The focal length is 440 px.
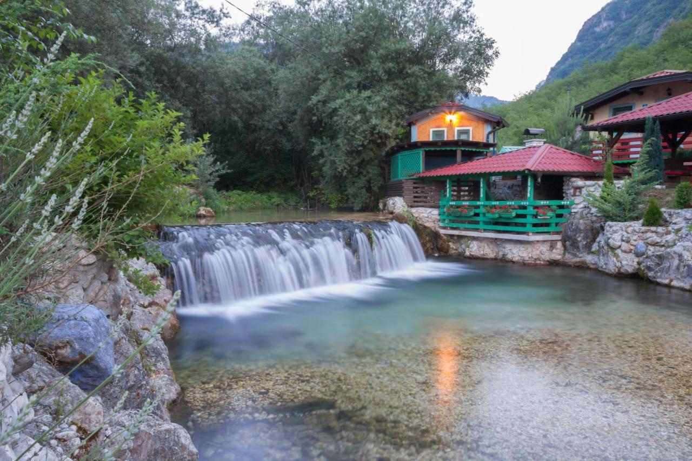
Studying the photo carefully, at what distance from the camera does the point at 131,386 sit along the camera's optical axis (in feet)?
13.4

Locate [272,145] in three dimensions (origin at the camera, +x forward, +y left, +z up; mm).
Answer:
(32562, 5486, 6350)

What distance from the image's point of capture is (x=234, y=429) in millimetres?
4809

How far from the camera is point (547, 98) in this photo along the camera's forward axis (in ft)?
157

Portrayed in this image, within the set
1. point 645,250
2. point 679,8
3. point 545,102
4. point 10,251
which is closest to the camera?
point 10,251

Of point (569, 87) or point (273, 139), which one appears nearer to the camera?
point (273, 139)

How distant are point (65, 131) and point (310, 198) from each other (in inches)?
1063

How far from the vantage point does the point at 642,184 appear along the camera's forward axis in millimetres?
14742

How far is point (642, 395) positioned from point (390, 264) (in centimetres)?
964

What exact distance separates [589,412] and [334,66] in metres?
21.0

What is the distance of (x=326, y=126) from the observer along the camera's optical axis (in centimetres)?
2662

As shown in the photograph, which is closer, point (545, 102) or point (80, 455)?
point (80, 455)

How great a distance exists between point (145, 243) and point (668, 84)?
24188mm

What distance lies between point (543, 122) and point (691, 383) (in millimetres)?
32394

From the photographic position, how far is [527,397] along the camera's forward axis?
550 cm

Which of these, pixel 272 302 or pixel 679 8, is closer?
pixel 272 302

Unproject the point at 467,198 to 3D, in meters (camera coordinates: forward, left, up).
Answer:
(20.53, -5.69, 1.52)

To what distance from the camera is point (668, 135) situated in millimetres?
16625

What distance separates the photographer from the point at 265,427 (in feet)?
15.9

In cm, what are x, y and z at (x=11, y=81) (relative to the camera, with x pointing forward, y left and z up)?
(364, 278, 124)

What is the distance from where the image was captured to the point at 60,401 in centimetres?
265

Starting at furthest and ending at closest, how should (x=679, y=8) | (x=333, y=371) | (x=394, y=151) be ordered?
(x=679, y=8), (x=394, y=151), (x=333, y=371)

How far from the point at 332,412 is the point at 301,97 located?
22.9m
